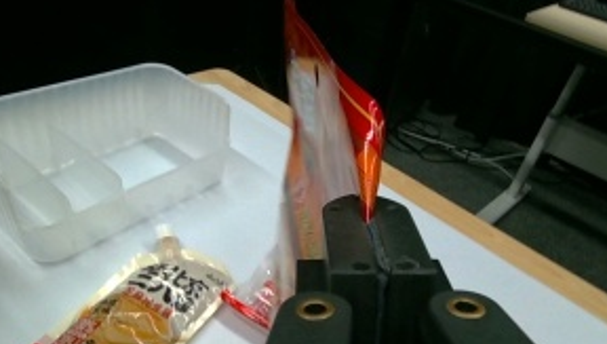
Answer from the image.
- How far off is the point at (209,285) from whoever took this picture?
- 39.0 cm
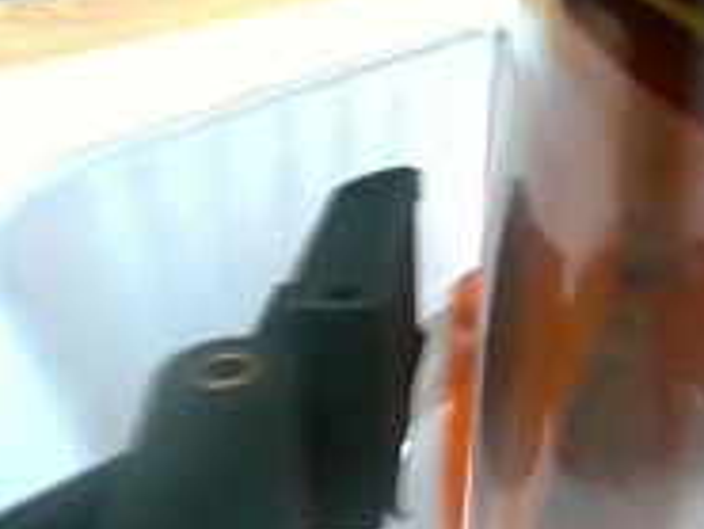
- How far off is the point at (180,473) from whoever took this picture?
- 6.6 cm
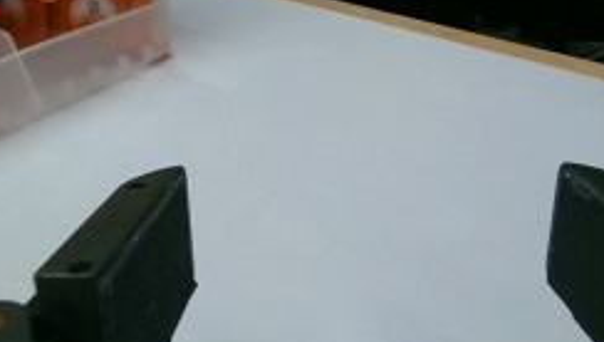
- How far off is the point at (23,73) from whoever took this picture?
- 36.8 cm
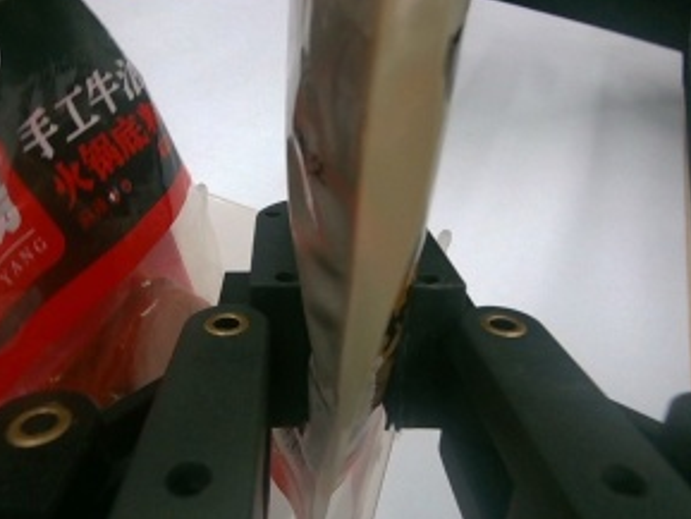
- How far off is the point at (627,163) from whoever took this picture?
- 37.6 cm
